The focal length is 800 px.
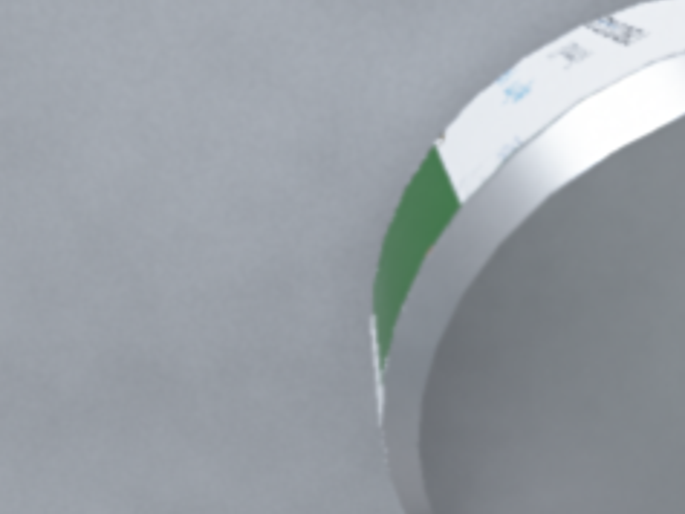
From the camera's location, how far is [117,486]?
13.7cm

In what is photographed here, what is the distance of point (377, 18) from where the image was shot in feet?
0.355

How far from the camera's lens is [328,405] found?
13.1 centimetres

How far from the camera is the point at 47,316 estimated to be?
4.86 inches

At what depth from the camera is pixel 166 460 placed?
0.134 meters
